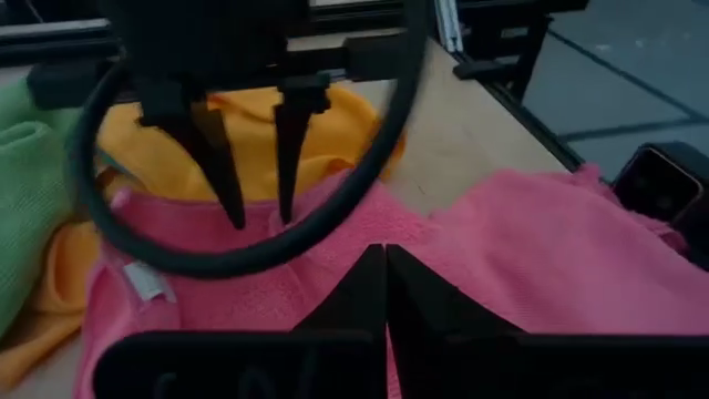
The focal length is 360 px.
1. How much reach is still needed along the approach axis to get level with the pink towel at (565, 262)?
Close to 79 millimeters.
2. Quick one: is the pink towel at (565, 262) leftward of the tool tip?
no
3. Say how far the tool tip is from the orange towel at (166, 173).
About 200 millimeters.
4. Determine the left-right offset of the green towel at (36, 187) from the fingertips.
Something like 199 millimeters to the left.
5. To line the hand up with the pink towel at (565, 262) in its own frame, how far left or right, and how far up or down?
Move the gripper 106 millimeters to the right and 44 millimeters down.
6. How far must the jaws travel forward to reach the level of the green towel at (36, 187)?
I'd say 101 millimeters.
